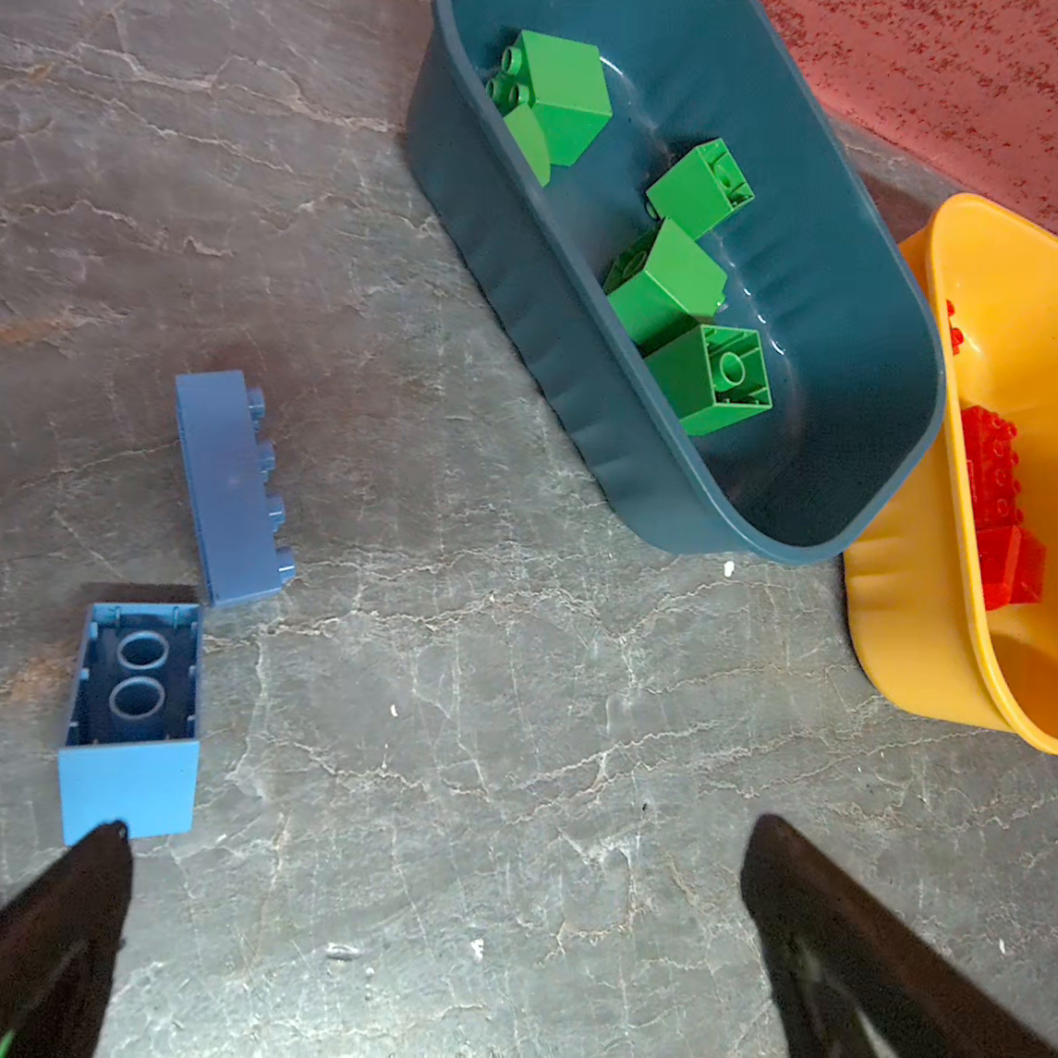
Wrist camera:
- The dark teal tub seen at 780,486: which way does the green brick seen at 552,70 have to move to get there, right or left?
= right
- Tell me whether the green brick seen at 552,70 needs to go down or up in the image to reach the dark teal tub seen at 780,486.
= down
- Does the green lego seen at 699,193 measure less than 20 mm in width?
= no
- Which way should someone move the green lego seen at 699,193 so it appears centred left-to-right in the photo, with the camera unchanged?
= left
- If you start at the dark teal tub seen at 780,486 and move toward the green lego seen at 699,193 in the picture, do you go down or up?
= up
